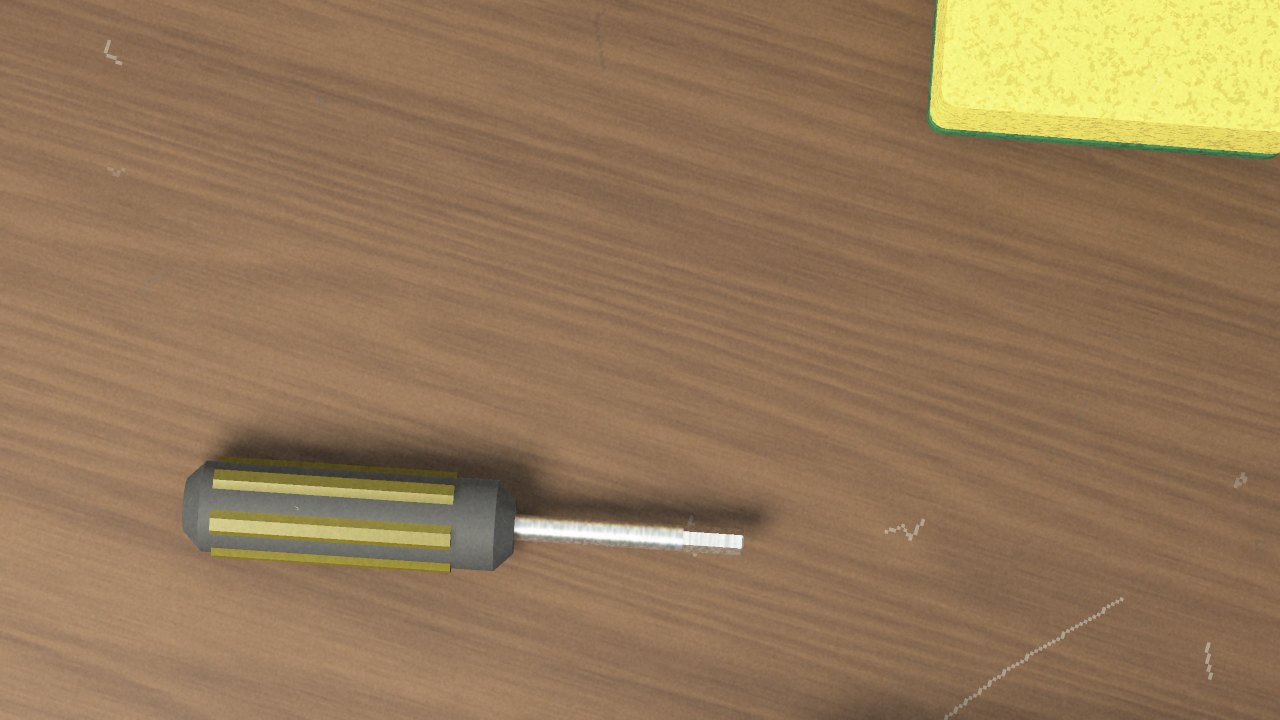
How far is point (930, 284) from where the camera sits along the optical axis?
595 millimetres

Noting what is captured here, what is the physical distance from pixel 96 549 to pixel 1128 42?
190 millimetres

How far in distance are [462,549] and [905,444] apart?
7.7 centimetres

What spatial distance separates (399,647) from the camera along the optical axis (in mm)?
590

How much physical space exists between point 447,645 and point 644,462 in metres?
0.045

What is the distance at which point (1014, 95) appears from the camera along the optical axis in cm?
56.4

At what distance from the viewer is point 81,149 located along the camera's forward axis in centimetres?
59.7

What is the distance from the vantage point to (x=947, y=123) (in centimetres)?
58.4

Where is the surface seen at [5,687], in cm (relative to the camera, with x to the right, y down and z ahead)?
(-10.6, 5.5, 59.0)

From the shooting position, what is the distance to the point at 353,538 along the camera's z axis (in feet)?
1.890

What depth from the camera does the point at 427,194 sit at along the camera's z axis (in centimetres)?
59.6

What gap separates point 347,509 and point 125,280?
0.057 m

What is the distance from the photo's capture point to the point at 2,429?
59.3 cm

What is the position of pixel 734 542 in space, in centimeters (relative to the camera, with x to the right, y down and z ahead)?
(1.6, 3.0, 58.1)

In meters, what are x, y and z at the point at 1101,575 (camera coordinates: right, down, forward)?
(0.077, 0.036, 0.591)

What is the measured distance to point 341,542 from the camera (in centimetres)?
57.7

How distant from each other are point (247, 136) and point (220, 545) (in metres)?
0.070
